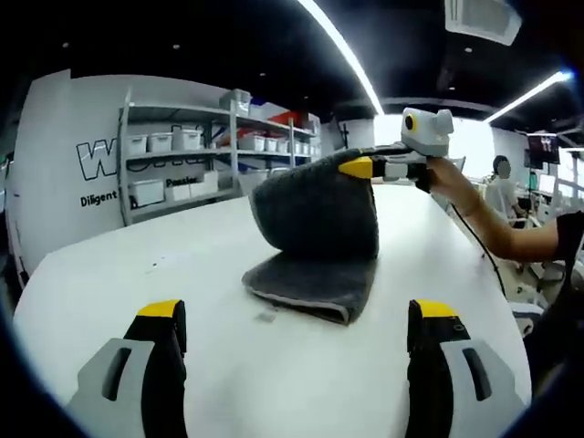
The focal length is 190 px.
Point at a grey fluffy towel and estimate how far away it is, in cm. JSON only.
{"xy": [313, 210], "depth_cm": 29.1}
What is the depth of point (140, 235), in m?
0.511
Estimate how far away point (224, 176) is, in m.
2.657
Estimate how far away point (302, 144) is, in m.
4.203
